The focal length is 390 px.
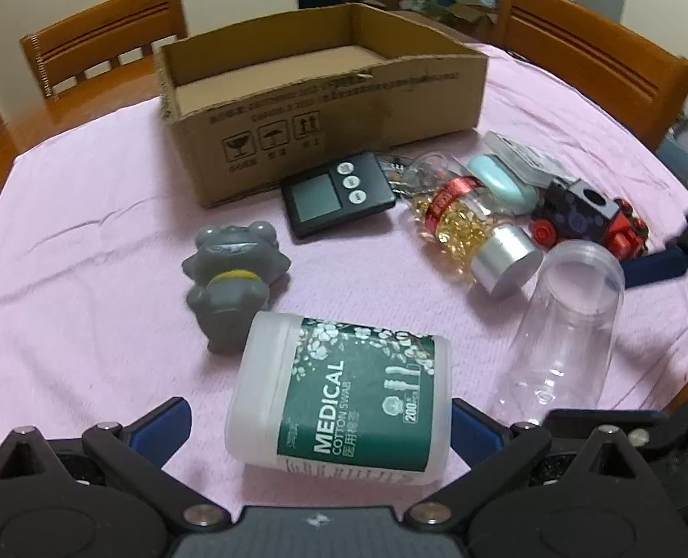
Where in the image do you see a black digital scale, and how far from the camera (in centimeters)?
(338, 196), 24.4 centimeters

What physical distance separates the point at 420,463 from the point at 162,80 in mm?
324

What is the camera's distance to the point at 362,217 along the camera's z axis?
0.252 meters

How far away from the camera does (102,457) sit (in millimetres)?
67

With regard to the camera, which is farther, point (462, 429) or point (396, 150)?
point (396, 150)

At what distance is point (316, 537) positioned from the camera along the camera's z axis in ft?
0.167

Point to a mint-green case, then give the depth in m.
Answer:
(502, 182), 0.247 m

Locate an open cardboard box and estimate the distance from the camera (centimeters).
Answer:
(322, 118), 24.7 centimeters

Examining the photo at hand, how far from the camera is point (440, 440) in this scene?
0.121m

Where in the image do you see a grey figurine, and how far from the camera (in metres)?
(232, 283), 0.176 metres

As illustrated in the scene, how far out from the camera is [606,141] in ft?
1.091

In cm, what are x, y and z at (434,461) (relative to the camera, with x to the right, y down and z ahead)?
(3.2, 6.1, 11.8)

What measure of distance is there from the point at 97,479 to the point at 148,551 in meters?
0.042

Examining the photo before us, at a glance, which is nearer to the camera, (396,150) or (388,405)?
(388,405)

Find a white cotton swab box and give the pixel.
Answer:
(338,396)

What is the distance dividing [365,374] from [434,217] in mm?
118

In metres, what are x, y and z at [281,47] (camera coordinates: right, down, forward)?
(-0.072, -0.289, 0.412)

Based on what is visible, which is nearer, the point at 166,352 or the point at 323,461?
the point at 323,461

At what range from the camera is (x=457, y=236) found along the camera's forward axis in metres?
0.208

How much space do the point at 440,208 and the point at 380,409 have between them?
13.0cm

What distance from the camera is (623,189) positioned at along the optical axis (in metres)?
0.282

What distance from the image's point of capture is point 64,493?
50 millimetres
